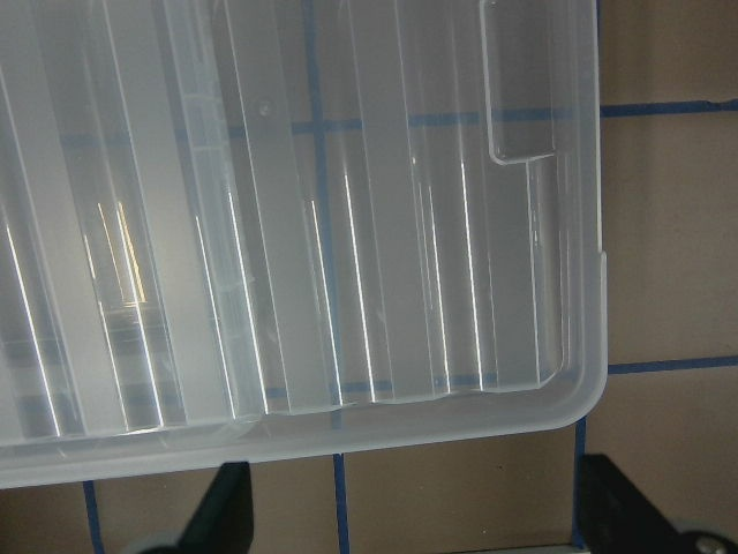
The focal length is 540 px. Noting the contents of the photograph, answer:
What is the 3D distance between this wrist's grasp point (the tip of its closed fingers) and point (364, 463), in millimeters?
390

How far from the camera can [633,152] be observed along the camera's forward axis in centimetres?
47.3

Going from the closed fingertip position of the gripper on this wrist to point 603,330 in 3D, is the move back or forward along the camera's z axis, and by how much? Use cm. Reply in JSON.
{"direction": "forward", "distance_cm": 14.2}

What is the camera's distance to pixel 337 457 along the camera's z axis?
0.53 metres

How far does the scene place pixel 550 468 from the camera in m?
0.54

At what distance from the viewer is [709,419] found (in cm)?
53.4

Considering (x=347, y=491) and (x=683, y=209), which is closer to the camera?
(x=683, y=209)

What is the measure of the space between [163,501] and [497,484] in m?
0.33

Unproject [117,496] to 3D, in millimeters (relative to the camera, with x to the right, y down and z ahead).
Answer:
(-249, 215, 524)

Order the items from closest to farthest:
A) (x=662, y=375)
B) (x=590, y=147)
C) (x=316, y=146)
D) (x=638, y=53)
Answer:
1. (x=590, y=147)
2. (x=316, y=146)
3. (x=638, y=53)
4. (x=662, y=375)

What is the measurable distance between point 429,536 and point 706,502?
29.1cm

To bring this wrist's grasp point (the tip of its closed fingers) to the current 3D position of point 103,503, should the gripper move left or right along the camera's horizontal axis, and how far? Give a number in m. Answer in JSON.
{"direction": "left", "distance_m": 0.275}

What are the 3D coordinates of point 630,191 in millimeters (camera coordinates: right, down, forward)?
(232, -77, 481)

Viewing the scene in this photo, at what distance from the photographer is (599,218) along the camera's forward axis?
11.33 inches

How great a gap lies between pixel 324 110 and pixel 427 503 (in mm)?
390

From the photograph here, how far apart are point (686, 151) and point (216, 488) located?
497mm

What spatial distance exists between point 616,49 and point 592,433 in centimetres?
35.8

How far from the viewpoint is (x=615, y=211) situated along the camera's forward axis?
0.48 meters

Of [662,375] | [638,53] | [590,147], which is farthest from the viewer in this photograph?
[662,375]

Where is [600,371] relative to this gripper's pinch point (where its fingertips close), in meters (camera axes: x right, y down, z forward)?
(0.120, -0.004, 0.148)

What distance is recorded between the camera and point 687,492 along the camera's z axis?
551 mm

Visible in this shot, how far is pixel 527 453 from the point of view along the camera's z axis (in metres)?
0.54

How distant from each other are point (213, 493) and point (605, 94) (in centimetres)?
46.1

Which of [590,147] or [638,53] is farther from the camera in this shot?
[638,53]

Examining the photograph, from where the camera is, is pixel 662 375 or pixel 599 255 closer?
pixel 599 255

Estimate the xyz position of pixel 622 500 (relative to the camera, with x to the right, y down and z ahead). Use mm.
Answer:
(56, 50, 120)

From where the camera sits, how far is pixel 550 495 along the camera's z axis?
1.788ft
